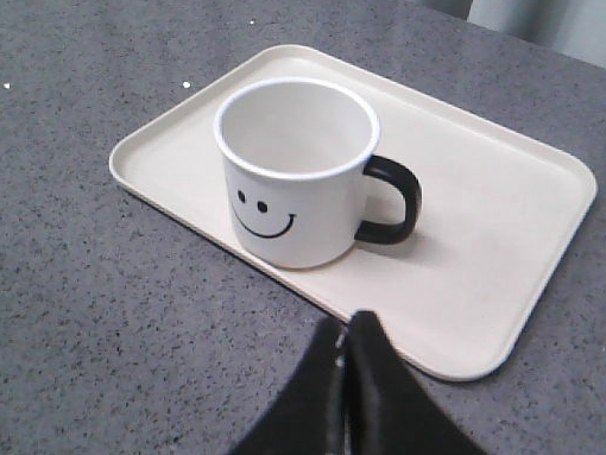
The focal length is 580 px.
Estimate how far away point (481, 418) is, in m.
0.31
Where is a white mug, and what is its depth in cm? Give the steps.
Location: (296, 138)
Opposite edges: (290, 78), (340, 255)
Apparent size = sqrt((340 - 290)^2 + (255 - 78)^2) = 184 px
True size: about 11.3 cm
Depth = focal length * true size / apparent size = 580 * 11.3 / 184 = 35.6 cm
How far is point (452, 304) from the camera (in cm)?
35.5
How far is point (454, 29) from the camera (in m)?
0.59
